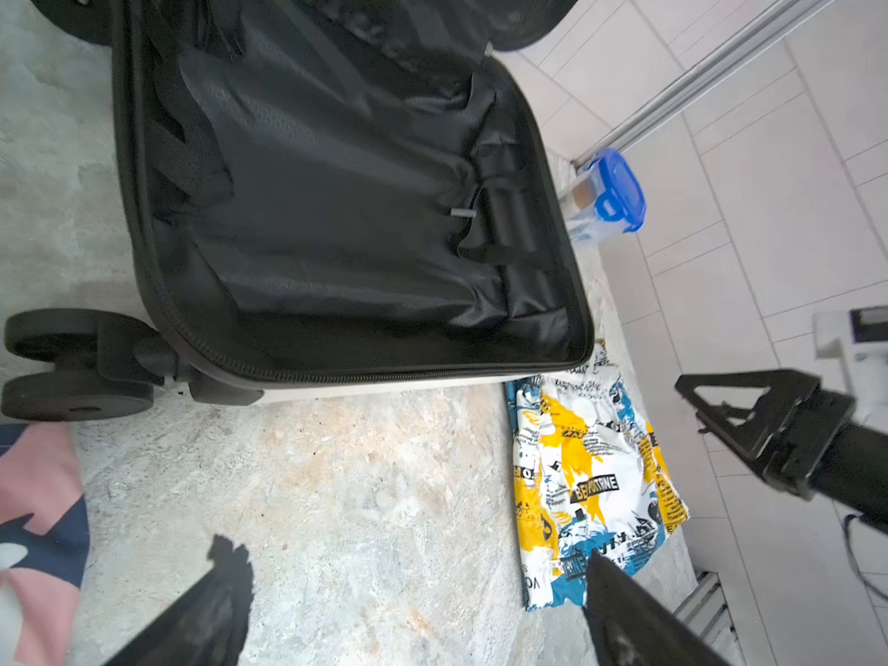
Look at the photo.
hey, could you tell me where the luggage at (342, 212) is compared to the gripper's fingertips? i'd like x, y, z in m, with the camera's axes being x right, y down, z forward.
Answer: -0.063, -0.157, 0.215
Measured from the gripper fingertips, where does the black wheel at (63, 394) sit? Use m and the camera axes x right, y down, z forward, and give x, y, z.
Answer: -0.160, -0.033, 0.075
